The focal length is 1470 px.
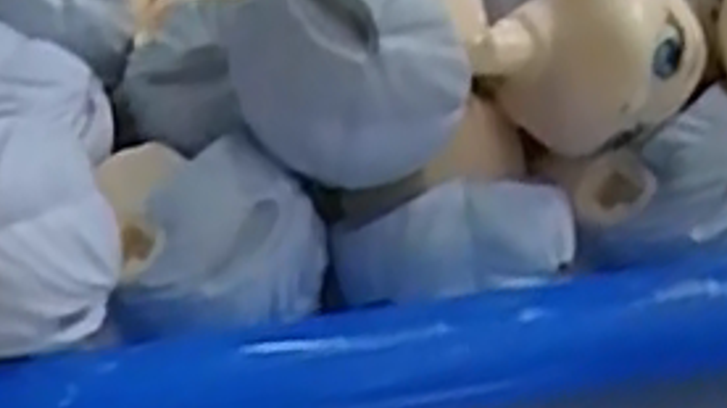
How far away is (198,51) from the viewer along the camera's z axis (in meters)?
0.152

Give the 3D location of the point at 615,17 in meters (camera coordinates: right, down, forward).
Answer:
(0.024, -0.017, 0.140)

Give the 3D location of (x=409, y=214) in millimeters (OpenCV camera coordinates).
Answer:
(4, 1, 142)

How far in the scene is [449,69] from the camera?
0.444ft

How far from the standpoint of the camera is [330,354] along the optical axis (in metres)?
0.129

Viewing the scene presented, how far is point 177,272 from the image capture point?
136 mm

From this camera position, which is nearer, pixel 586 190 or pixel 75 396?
pixel 75 396

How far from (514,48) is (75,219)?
0.045 metres

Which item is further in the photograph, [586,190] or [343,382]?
[586,190]

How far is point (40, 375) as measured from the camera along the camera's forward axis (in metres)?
0.125

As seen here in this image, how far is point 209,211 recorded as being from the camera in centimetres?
13.7

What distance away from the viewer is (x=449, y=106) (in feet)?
0.448

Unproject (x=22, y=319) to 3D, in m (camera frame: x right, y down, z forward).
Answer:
(-0.029, 0.010, 0.122)

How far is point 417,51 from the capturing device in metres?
0.132

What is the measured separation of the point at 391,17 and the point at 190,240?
28 mm

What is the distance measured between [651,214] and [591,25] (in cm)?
2.2

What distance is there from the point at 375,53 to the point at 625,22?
2.6 cm

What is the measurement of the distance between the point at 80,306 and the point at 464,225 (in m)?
0.038

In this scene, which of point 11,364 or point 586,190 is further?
point 586,190

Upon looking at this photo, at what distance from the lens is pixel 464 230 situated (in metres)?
0.142

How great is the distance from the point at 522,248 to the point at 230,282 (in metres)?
0.028
